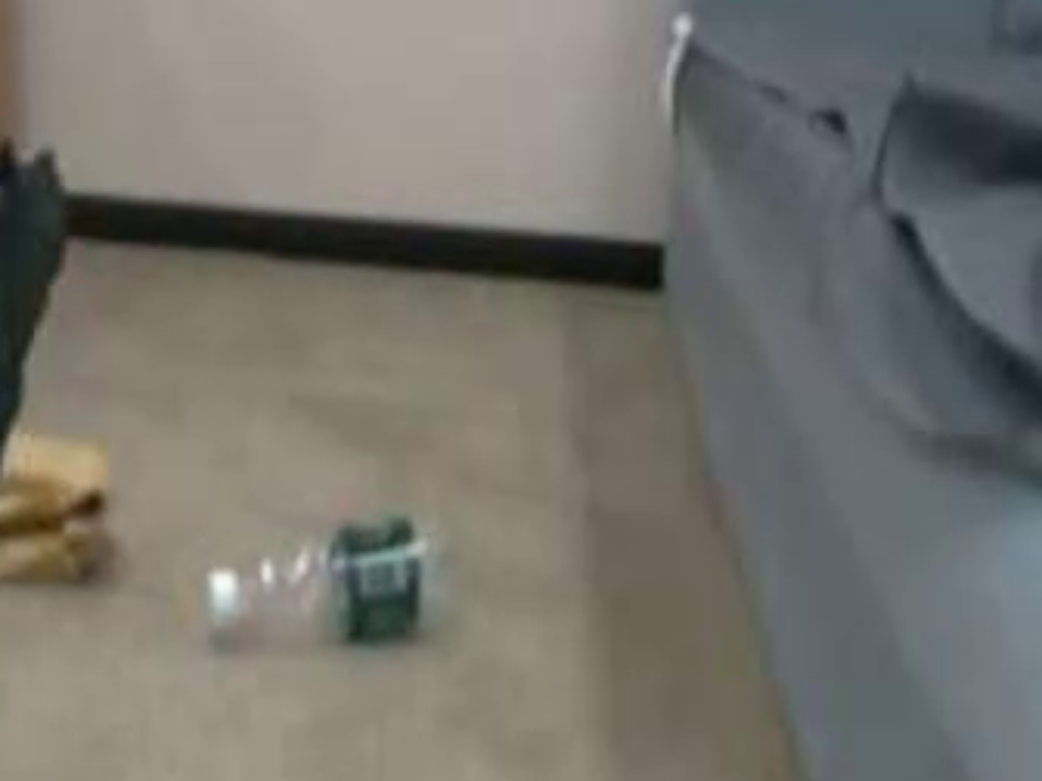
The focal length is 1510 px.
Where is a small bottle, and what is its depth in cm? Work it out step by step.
Position in the image: (355, 587)
Edges: (208, 588), (434, 579)
Apparent span = √((434 − 208)² + (588 − 579)²) = 226 px
True span ≈ 16.2 cm
Depth = focal length × true span ÷ apparent span = 1510 × 16.2 ÷ 226 = 108.2 cm
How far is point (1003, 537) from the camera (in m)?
0.549
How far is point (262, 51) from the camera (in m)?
1.882
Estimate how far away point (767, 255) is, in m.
1.016
